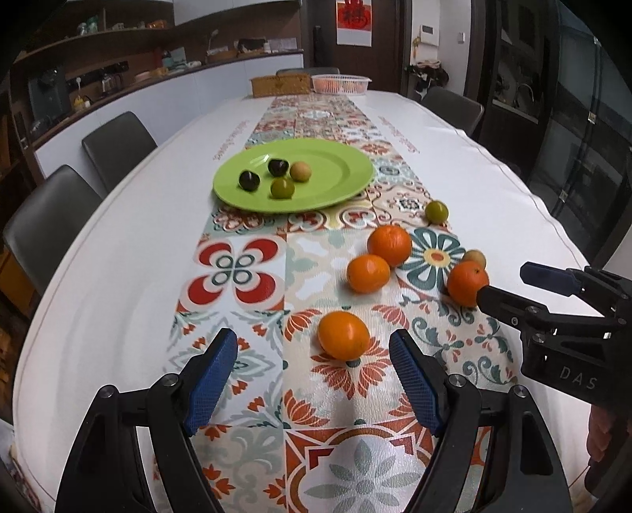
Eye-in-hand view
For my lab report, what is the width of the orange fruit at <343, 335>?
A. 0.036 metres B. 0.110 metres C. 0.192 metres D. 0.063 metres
A
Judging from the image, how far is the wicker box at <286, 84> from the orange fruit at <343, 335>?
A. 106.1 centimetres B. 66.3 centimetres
A
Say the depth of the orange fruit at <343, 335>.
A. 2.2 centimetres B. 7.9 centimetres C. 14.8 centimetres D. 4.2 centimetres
C
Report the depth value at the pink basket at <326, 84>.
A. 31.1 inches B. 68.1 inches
A
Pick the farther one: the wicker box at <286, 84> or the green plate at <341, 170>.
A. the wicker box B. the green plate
A
